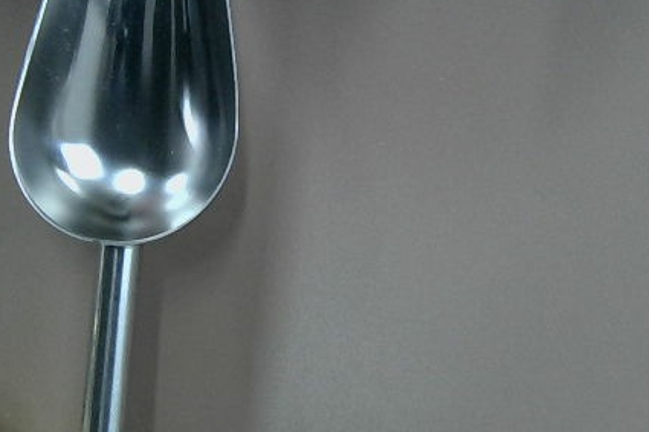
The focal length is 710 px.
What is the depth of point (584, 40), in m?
0.32
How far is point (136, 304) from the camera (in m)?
0.35
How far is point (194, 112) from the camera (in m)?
0.30
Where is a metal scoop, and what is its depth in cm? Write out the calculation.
Location: (124, 115)
Opposite edges: (23, 190), (217, 190)
Size in the image = 217 - 23 = 194 px
Physical size: about 8.1 cm
Distance from the camera = focal length * physical size / size in the image = 710 * 8.1 / 194 = 29.6 cm
